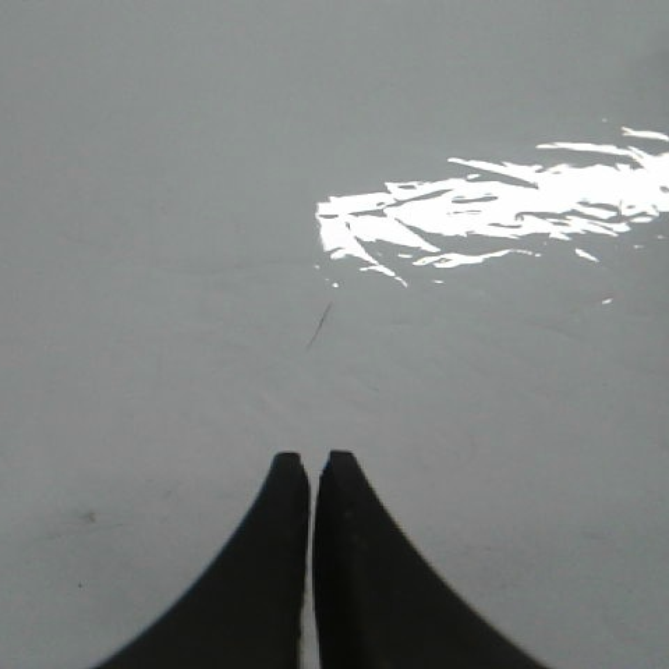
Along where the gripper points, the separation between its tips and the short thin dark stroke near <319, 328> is 101 millimetres.
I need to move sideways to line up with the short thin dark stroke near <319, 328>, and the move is 4 millimetres to the right.
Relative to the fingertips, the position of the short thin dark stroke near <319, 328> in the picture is higher.
